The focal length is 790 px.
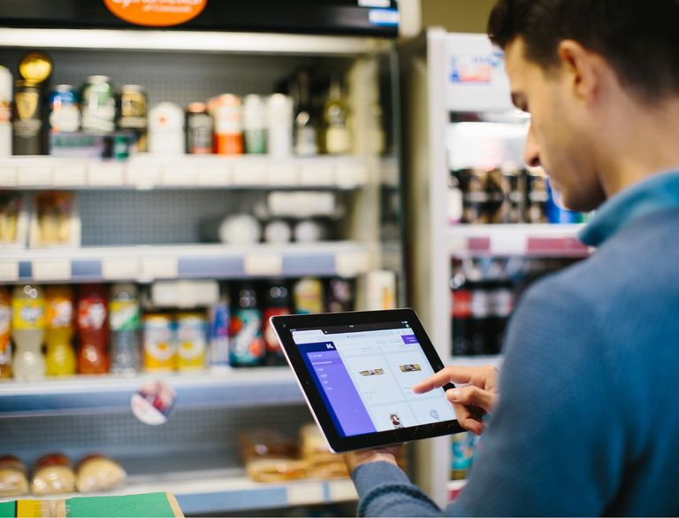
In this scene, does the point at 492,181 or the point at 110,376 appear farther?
the point at 492,181

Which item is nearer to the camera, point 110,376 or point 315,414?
point 315,414

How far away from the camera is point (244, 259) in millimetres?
2527

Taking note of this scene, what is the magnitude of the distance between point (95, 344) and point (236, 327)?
1.54 feet

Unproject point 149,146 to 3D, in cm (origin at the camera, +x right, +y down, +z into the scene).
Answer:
(-65, -38, 267)

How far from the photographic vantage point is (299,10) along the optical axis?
2.44 metres

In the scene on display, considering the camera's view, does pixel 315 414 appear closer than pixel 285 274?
Yes

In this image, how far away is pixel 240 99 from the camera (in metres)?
2.88

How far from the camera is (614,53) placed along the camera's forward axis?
31.7 inches

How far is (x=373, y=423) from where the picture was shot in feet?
3.77

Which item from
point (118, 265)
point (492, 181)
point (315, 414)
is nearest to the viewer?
point (315, 414)

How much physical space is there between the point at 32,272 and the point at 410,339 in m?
1.49

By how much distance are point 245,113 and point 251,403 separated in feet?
3.22

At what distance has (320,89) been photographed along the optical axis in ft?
9.44

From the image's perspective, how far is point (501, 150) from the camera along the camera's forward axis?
11.8 ft

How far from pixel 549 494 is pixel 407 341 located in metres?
0.60

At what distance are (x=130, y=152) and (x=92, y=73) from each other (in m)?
0.51

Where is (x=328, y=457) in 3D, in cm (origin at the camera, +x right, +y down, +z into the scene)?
(-4, 67, 265)

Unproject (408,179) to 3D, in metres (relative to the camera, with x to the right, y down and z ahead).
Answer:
(0.25, -0.29, 2.87)

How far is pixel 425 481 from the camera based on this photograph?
2.67 metres

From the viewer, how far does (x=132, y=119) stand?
2539 mm

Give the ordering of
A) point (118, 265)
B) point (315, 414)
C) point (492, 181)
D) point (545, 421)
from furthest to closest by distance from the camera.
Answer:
point (492, 181)
point (118, 265)
point (315, 414)
point (545, 421)

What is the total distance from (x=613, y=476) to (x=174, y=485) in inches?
78.6
